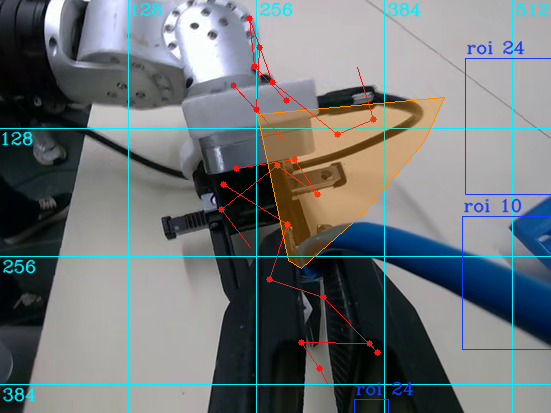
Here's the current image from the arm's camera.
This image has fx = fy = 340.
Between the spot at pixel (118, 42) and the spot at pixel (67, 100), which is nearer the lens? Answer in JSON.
{"value": "spot at pixel (118, 42)"}

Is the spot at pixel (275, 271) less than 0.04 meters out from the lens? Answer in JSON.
{"value": false}

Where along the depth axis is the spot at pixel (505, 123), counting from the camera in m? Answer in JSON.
{"value_m": 0.306}

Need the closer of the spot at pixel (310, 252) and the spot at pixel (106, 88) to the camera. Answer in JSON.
{"value": "spot at pixel (310, 252)"}

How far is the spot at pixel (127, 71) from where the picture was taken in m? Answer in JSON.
{"value_m": 0.182}

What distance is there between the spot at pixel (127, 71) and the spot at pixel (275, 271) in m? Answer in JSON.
{"value_m": 0.160}

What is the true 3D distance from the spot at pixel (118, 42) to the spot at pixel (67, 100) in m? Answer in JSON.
{"value_m": 0.059}

